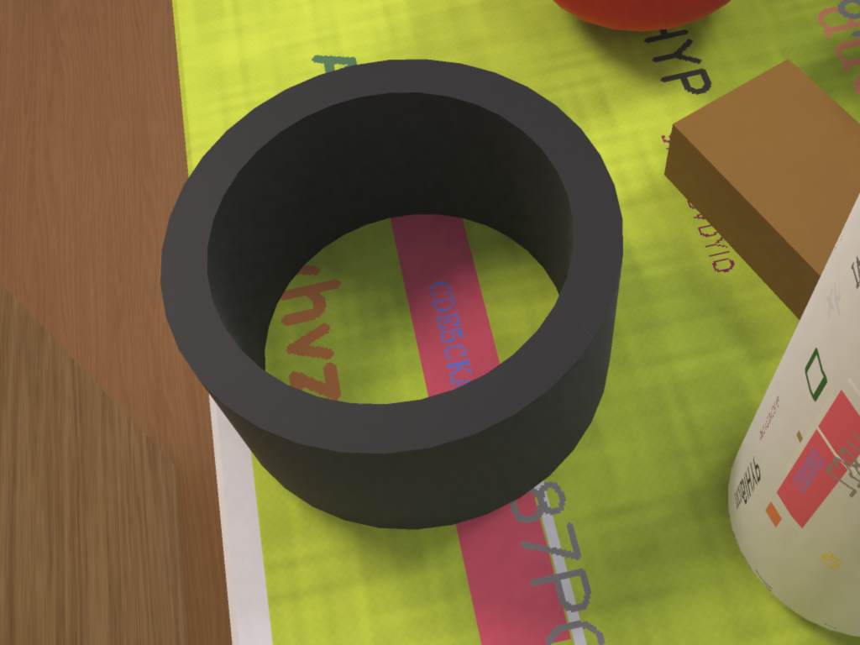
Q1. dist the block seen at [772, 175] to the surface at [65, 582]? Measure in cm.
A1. about 67.2cm

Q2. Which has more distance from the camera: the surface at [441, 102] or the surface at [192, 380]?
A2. the surface at [192, 380]

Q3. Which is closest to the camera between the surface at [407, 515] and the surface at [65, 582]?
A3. the surface at [407, 515]

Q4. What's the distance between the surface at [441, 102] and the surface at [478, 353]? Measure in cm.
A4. about 6.1cm

